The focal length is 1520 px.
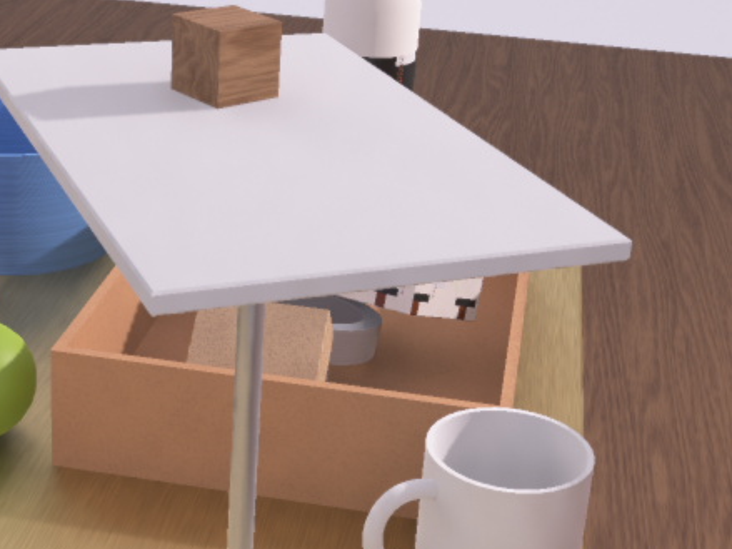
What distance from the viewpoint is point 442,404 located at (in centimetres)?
83.1

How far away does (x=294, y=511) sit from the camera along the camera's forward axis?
0.859 meters

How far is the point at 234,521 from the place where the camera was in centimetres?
64.4

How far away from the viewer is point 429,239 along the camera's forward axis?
0.492 metres

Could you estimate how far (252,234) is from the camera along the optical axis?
1.592 feet

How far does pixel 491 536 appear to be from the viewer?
2.458 feet

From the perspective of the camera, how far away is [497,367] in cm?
103.6

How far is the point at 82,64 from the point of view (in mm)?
645

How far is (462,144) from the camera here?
0.582 meters

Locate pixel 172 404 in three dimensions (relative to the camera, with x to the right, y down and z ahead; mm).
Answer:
(-109, 73, 856)

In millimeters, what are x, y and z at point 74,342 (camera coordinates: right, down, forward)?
(-168, 39, 874)

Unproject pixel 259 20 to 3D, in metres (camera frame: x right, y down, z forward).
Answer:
(-0.043, -0.101, 0.608)
